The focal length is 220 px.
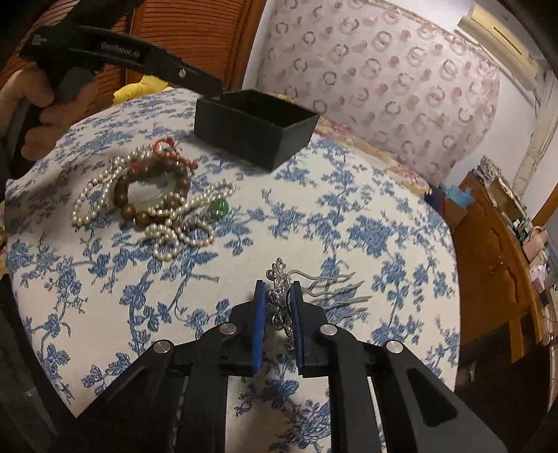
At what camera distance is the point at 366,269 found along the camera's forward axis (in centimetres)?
18.7

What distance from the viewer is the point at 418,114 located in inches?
55.04

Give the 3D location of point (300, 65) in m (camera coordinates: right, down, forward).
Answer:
(0.216, -1.662, 1.611)

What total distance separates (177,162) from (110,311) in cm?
14.5

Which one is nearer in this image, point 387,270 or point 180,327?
point 180,327

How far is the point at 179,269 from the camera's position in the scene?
0.463ft

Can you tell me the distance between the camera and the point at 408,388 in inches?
1.72

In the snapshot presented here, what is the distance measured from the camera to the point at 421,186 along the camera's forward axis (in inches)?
42.08

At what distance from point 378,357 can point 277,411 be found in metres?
0.078

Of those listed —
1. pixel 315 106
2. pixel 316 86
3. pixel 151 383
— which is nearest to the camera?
pixel 151 383

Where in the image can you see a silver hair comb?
(282, 296)

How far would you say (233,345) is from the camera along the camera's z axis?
0.072 m

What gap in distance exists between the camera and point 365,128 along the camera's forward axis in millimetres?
1754

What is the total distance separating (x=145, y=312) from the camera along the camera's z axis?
11.4 cm

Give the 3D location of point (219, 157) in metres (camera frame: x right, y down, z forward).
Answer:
(-0.070, -0.094, 0.240)

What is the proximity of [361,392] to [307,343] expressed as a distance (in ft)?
0.098

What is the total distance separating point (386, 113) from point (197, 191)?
2050 mm

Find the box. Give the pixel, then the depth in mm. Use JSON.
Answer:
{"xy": [256, 125], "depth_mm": 206}

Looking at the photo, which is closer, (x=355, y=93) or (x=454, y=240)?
(x=454, y=240)
